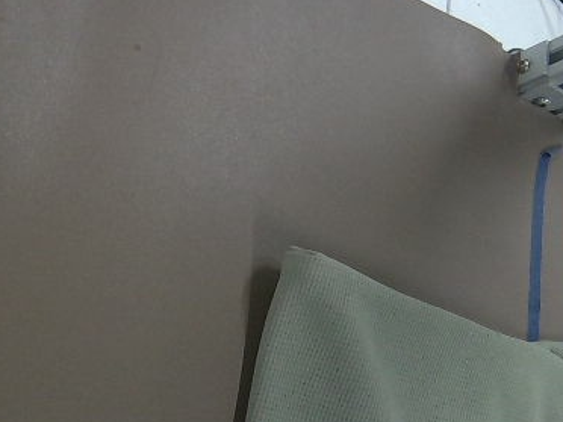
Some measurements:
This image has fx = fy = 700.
the spot at pixel (127, 375) camera depth:
11 inches
spatial distance the spot at pixel (127, 375) to the spot at pixel (232, 82):
6 inches
range to the spot at pixel (108, 162):
12 inches
the spot at pixel (232, 82) camera distance:
14 inches
lens-to-spot at pixel (34, 256) distance:
11 inches
sensor-to-spot at pixel (353, 136) distance:
15 inches
